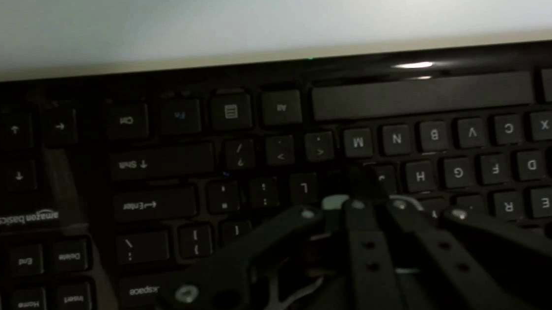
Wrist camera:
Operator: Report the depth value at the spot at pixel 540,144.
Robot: I'd estimate 177 mm.
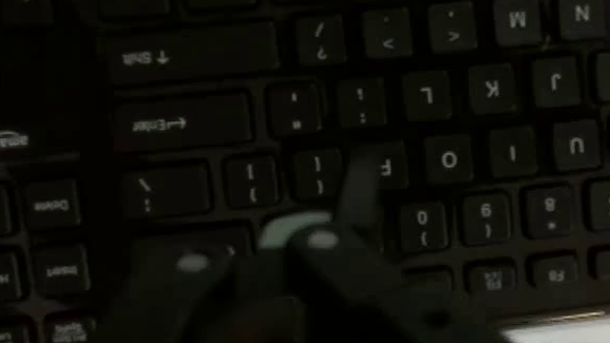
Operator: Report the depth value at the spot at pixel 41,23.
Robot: I'd estimate 222 mm.
